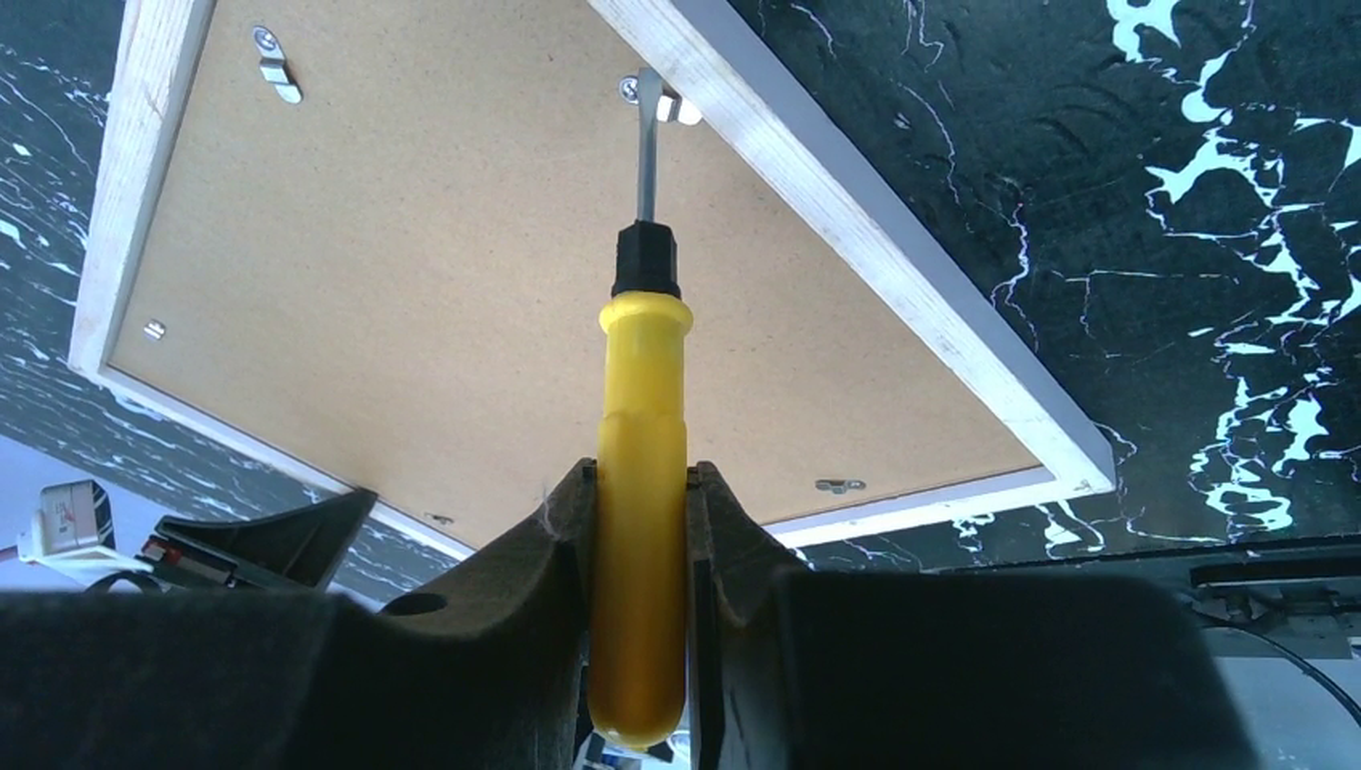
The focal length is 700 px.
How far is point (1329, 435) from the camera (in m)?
0.240
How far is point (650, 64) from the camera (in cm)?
17.6
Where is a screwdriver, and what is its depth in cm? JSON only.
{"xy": [636, 674], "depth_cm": 11.1}
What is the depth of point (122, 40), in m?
0.200
